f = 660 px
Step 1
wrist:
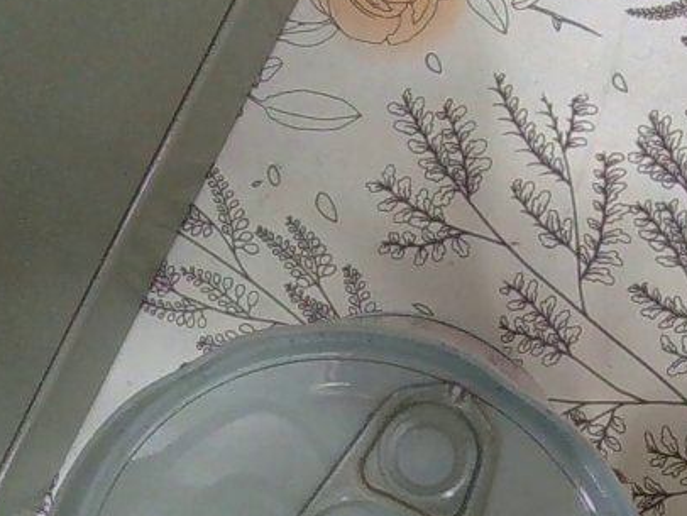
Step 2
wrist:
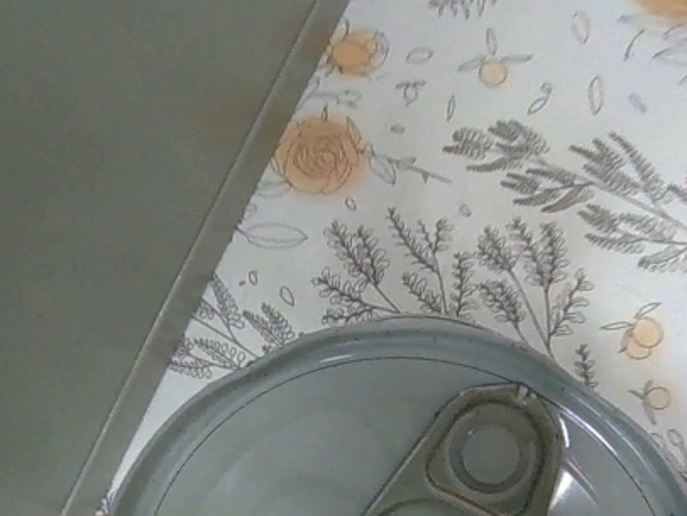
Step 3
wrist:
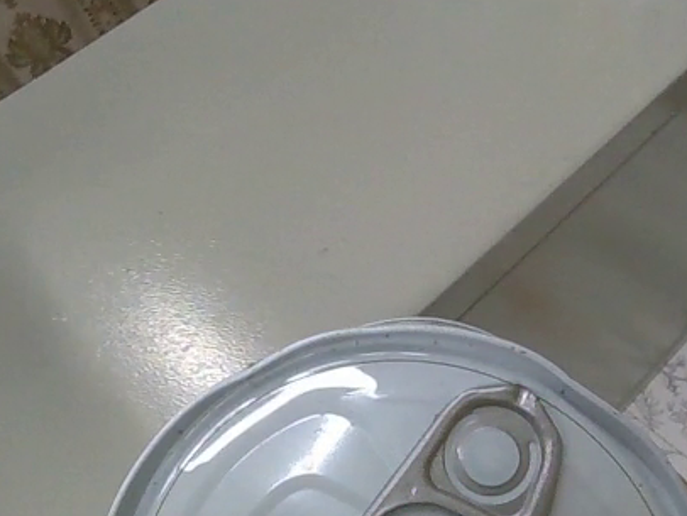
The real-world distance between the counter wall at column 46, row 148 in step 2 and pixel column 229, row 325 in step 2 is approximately 4.0 inches.
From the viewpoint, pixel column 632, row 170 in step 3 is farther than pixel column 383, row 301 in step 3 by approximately 1.7 inches.
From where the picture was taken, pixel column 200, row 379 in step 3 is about 7.3 inches away.
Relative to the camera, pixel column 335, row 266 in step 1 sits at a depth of 5.4 inches.
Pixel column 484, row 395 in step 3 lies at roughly 3.1 inches from the camera.
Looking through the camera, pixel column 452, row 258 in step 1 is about 5.3 inches away.
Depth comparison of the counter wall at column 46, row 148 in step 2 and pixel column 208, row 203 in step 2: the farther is pixel column 208, row 203 in step 2.
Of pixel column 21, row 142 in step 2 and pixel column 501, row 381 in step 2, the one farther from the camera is pixel column 21, row 142 in step 2.
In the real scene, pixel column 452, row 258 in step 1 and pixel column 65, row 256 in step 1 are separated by 2.8 inches, point to point.
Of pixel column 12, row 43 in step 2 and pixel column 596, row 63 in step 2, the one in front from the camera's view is pixel column 12, row 43 in step 2.
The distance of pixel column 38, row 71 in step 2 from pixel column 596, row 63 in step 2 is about 6.9 inches.
